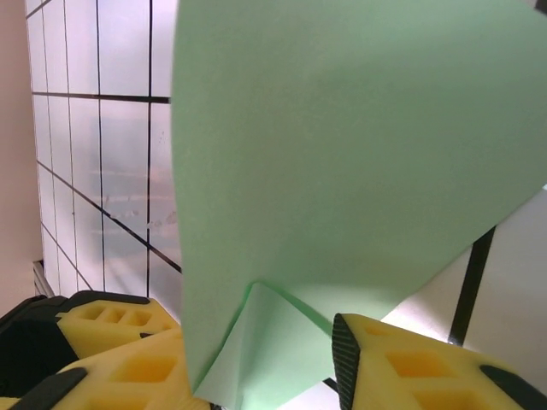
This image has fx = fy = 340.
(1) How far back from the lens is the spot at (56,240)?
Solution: Around 47.4 centimetres.
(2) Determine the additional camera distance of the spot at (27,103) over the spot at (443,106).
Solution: Around 48.3 centimetres.
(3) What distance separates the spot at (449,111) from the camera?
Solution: Around 8.5 centimetres.
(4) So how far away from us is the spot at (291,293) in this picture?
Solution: Around 11.4 centimetres.
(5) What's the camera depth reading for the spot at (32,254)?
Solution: Around 64.4 centimetres.
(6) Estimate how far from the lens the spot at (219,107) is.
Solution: Around 13.0 centimetres.
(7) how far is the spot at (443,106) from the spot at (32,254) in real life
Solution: Around 76.2 centimetres.
